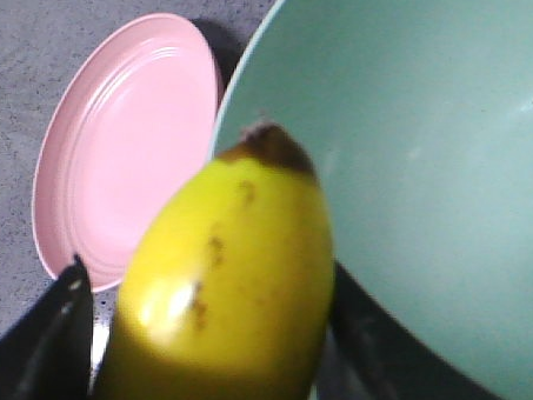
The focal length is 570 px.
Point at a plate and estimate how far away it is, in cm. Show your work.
Location: (131, 130)
Endpoints: (40, 259), (200, 33)
Size in the image = sqrt((200 - 40)**2 + (259 - 33)**2) = 277 px
Real size ~ 19.8 cm
Depth = focal length * real size / size in the image = 570 * 19.8 / 277 = 40.7 cm
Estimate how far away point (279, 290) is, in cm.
8.6
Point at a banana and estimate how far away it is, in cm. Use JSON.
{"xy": [211, 359], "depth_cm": 8.2}
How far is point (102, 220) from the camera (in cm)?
40.5
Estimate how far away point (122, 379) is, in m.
0.088
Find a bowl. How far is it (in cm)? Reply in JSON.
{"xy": [407, 57], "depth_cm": 22.5}
